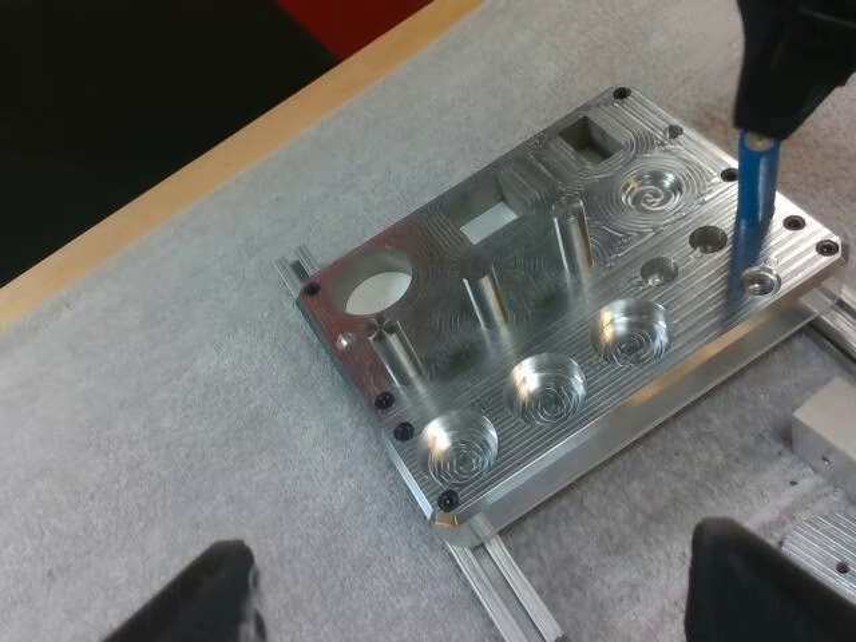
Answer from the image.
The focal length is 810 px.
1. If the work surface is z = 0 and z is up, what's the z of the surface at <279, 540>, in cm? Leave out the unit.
0.0
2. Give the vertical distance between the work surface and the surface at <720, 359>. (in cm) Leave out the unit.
4.2
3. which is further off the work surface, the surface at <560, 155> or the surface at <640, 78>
surface at <560, 155>
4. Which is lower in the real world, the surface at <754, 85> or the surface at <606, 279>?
surface at <606, 279>
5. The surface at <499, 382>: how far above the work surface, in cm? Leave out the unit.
5.6
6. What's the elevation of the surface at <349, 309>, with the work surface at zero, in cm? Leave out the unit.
4.5
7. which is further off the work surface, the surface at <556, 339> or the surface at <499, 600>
surface at <556, 339>
